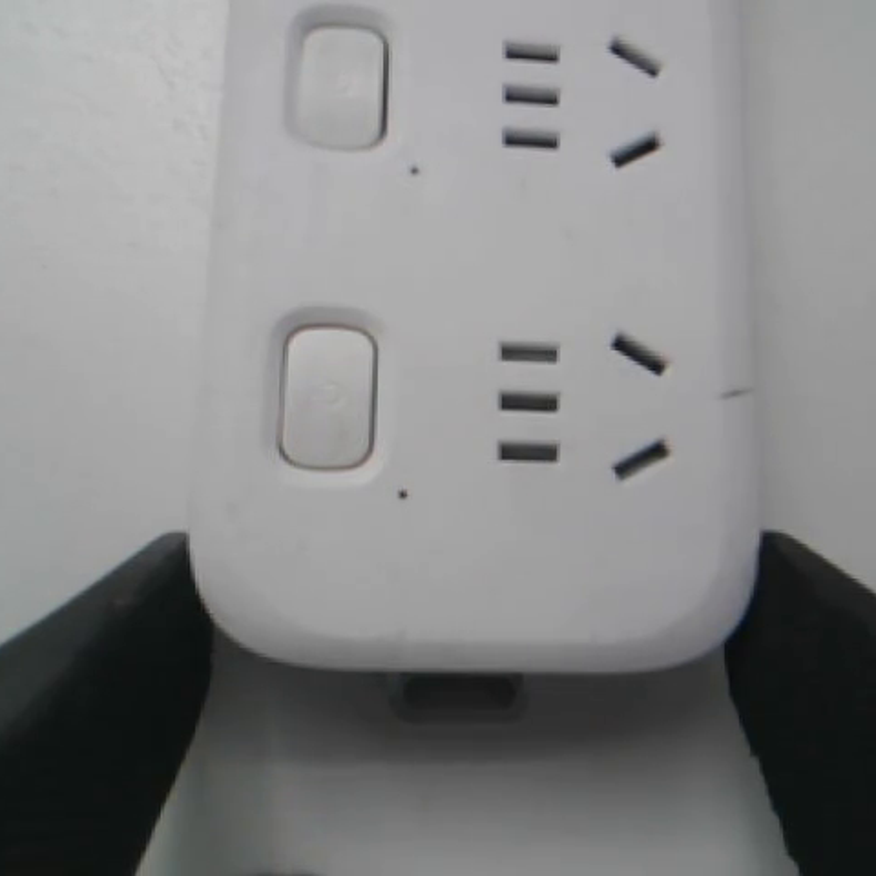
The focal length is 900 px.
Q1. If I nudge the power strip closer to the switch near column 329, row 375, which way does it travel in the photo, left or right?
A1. left

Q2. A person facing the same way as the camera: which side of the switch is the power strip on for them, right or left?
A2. right

